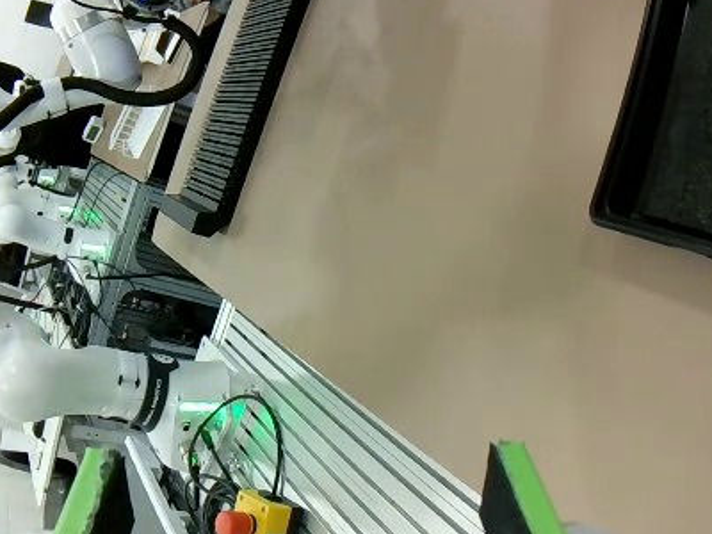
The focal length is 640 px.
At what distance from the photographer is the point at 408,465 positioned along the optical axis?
2.263ft

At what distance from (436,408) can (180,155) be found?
2.397ft

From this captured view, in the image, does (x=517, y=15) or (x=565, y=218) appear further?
(x=517, y=15)

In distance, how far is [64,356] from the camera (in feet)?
2.879

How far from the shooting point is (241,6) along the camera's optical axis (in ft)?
3.403

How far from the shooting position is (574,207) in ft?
1.345

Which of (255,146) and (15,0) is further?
(15,0)

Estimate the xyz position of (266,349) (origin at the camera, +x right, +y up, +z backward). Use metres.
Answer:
(-0.140, -0.130, -0.989)

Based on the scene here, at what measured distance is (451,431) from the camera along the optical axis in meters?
0.444

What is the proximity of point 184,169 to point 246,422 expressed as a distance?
0.417 meters

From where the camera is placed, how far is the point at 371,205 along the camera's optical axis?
598 millimetres

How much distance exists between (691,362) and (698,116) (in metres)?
0.142

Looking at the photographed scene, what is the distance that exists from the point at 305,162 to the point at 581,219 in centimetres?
38.8

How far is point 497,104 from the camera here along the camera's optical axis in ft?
1.614

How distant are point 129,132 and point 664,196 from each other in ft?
6.591

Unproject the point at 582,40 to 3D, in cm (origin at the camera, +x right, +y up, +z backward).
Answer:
(17.0, 16.6, -43.2)

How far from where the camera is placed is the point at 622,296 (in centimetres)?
36.3

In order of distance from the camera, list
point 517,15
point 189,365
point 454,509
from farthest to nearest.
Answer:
point 189,365 → point 454,509 → point 517,15

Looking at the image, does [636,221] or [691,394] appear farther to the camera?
[636,221]

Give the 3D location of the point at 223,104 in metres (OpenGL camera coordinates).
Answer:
(-0.195, 0.245, -0.921)

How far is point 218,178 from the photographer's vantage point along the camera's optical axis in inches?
33.81

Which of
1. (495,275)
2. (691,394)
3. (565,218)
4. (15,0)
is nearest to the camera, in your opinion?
(691,394)

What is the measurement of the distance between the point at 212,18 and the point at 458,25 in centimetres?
159.2
